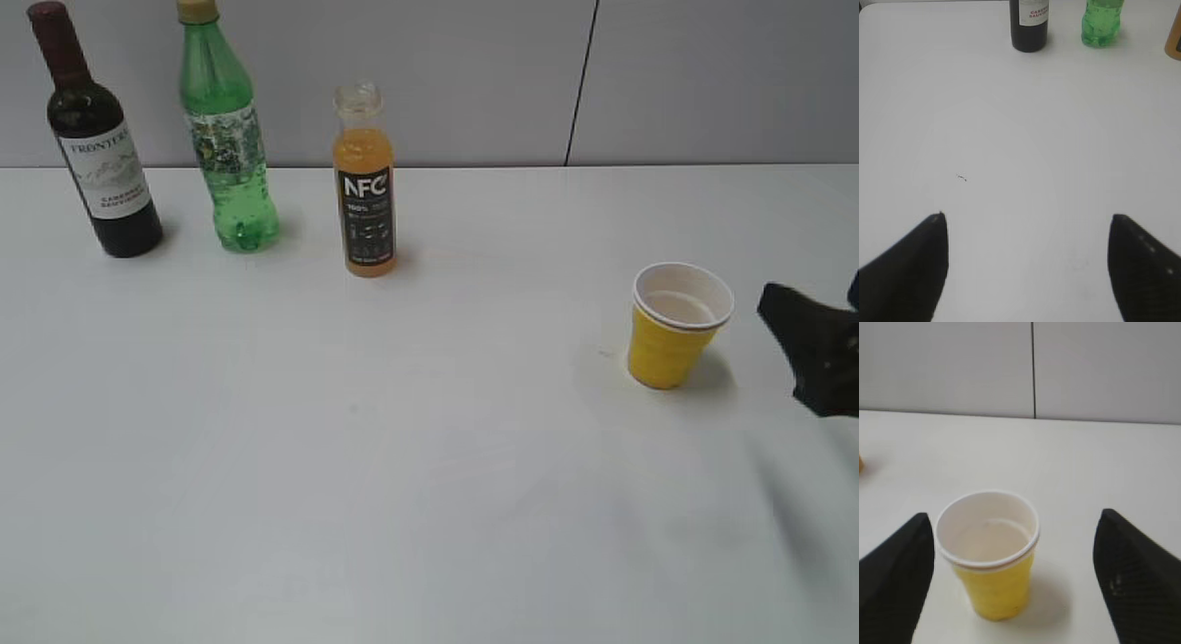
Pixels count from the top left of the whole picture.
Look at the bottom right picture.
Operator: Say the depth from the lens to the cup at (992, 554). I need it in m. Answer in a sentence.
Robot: The cup at (992, 554) appears at a camera distance of 0.262 meters.
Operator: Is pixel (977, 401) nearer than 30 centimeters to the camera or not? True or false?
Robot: False
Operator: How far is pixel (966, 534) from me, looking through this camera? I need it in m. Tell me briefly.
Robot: Pixel (966, 534) is at a depth of 0.245 meters.
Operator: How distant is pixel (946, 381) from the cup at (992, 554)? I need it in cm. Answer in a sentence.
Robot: The distance of the cup at (992, 554) from pixel (946, 381) is about 33.1 centimeters.
